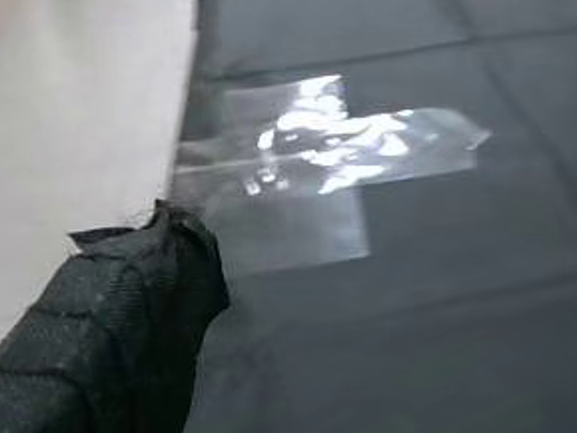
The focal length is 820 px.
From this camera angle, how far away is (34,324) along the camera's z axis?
0.247 feet

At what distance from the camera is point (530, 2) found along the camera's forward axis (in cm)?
43.9

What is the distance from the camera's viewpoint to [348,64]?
15.85 inches

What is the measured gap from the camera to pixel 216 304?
0.105 m

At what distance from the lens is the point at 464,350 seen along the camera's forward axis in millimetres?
220

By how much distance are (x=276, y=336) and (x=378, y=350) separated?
1.20 inches

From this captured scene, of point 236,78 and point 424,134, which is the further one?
point 236,78

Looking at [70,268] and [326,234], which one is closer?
[70,268]

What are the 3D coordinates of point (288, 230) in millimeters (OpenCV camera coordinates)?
(0, 5, 283)

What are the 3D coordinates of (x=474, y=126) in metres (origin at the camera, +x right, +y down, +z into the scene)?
(0.076, -0.036, 0.327)

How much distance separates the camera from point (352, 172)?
0.310m

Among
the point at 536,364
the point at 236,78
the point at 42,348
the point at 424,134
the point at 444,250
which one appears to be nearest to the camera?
the point at 42,348

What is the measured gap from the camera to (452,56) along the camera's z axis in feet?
1.283

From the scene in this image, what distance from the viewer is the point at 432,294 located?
24.2 cm

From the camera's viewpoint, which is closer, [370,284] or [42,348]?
[42,348]

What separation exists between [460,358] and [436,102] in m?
0.160

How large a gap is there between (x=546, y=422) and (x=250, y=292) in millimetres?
101

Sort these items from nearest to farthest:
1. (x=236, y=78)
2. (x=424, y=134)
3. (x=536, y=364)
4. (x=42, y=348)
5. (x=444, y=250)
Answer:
(x=42, y=348)
(x=536, y=364)
(x=444, y=250)
(x=424, y=134)
(x=236, y=78)

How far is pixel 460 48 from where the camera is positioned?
400 mm

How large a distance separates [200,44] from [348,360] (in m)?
0.276

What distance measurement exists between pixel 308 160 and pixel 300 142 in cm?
1.7

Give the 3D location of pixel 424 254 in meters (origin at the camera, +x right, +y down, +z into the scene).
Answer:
(0.044, 0.013, 0.260)

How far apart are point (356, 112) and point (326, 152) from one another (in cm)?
3.6
